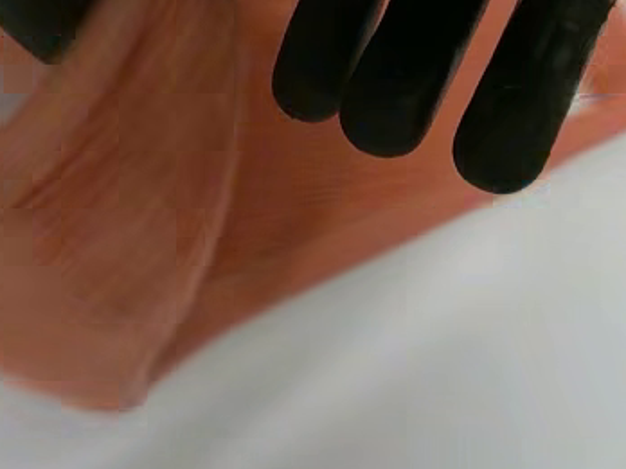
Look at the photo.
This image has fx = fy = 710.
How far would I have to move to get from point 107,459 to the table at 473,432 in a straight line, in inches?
Looks like 5.3 inches.

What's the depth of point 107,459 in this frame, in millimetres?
It's roughly 215 millimetres from the lens.

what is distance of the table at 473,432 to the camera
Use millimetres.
The table at 473,432 sits about 273 millimetres away.

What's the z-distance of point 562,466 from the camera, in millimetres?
Somewhere near 292 millimetres.

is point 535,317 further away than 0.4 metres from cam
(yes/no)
No

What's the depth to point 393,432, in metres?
I'd say 0.257 metres.

